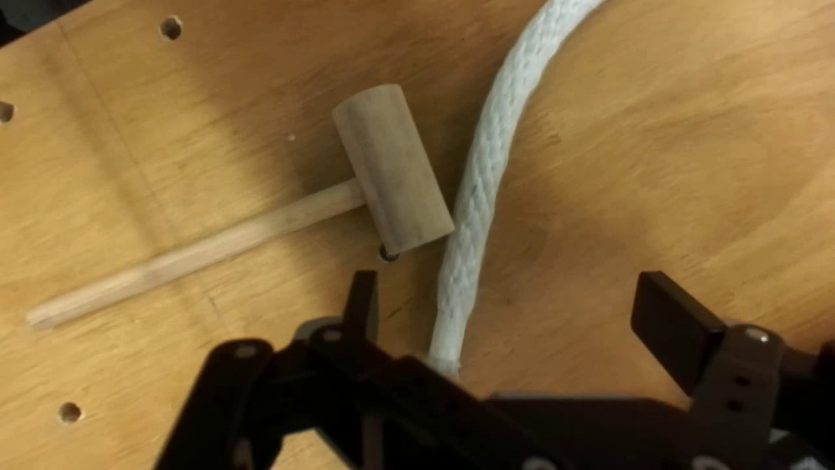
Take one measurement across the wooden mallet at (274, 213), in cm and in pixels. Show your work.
True size ≈ 17.8 cm
Edges: (45, 302), (426, 155)
Apparent size = √((426 - 45)² + (302 - 155)²) = 408 px
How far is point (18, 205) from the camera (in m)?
0.208
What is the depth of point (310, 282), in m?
0.214
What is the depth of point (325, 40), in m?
0.206
